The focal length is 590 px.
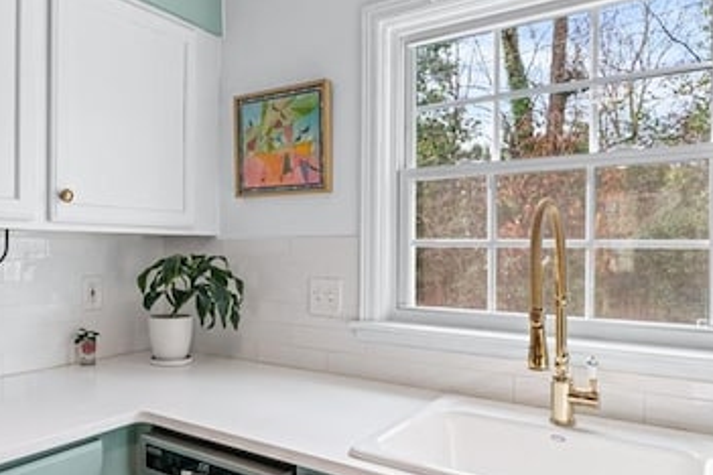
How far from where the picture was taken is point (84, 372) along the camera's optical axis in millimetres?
1782

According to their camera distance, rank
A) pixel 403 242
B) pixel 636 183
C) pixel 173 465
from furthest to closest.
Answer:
pixel 403 242 → pixel 636 183 → pixel 173 465

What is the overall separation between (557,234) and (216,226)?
1.23 m

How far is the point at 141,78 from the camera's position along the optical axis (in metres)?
1.82

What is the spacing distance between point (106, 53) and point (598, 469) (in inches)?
66.8

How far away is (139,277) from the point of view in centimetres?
203

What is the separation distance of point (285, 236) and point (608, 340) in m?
1.02

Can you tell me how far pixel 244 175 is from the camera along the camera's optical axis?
2.10m

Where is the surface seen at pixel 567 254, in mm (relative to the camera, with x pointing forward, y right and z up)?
(1652, 548, -51)

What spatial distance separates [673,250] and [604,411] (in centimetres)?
43

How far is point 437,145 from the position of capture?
74.4 inches

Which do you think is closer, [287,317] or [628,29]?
[628,29]

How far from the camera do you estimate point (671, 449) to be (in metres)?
1.30

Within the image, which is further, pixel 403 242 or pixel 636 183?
pixel 403 242

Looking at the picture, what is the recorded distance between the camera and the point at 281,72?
204cm

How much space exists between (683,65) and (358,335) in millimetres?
1102

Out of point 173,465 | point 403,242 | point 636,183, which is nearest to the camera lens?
point 173,465

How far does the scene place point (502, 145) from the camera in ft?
5.85

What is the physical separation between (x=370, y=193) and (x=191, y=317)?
77 cm

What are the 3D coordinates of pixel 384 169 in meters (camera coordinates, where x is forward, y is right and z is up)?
(1.89, 0.08, 0.21)

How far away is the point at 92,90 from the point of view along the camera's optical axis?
5.42 feet

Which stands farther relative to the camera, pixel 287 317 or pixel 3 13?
pixel 287 317

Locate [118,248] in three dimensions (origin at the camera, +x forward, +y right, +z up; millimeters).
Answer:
(2067, -880, -42)
